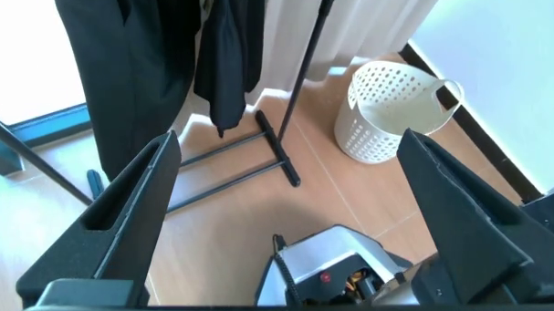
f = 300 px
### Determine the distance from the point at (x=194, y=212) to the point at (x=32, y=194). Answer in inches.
I'd say 25.4 in.

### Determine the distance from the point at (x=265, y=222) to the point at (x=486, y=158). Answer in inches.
I'd say 46.1 in.

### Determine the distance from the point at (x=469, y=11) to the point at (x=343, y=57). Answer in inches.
I'd say 22.5 in.

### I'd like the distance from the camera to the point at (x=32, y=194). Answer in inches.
Approximately 45.0 in.

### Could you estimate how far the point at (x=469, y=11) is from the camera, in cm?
I'd estimate 132.8 cm.

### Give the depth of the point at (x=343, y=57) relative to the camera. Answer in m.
About 1.486 m from the camera.

